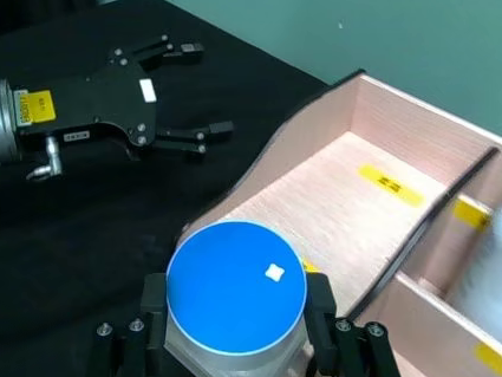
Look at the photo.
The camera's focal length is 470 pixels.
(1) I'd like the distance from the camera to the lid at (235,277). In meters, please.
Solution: 0.157m.
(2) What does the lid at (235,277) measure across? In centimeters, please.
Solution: 4.6cm.
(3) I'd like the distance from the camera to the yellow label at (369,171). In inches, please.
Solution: 13.8in.
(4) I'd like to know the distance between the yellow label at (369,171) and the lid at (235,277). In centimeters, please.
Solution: 22.3cm.
